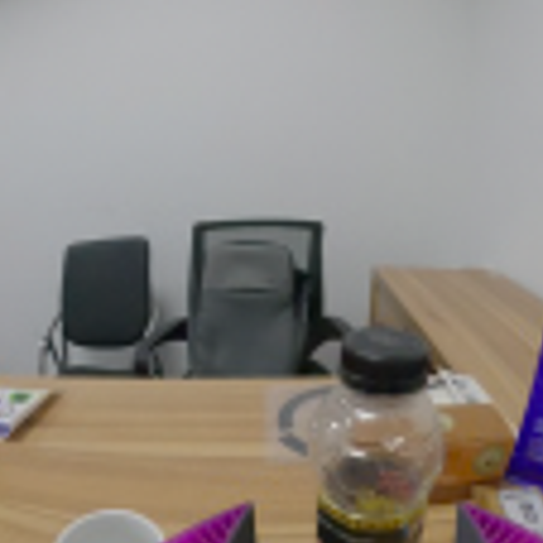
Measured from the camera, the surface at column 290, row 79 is 155 centimetres away.
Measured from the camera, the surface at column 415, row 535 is 18 centimetres away.
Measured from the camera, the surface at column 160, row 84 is 156 centimetres away.
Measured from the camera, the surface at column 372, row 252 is 171 centimetres away.
